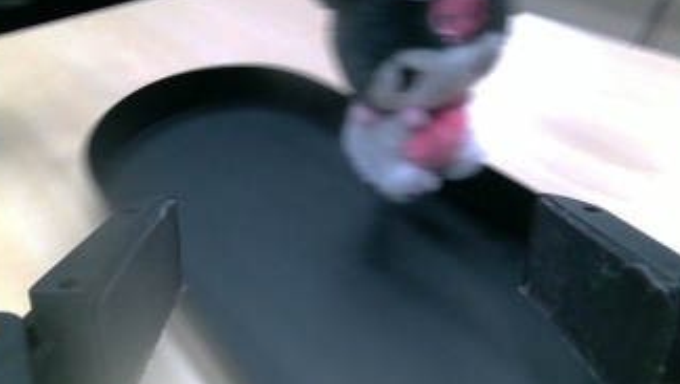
The distance between the lens and the spot at <317, 38> is 42 centimeters.
Between the spot at <210, 61> and the spot at <215, 380>, the one lying at greater depth is the spot at <210, 61>.
The depth of the spot at <179, 324> is 19 centimeters.
The nearer to the camera, of the spot at <208, 139> and the spot at <328, 238>, is the spot at <328, 238>.
The estimated depth of the spot at <406, 376> from the camera is 18 centimeters.
